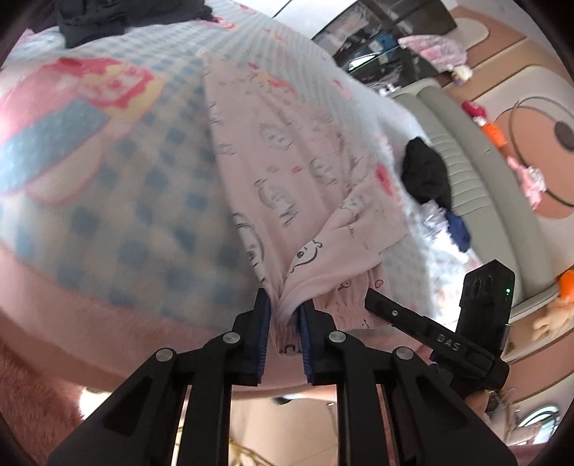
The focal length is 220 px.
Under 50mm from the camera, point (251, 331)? No.
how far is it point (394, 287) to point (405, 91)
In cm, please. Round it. Around 159cm, point to point.
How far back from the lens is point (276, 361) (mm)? About 135mm.
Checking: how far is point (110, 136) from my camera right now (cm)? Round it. I'd say 9cm.
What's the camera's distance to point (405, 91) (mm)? 1136mm or so.
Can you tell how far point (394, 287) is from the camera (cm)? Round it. About 28cm.
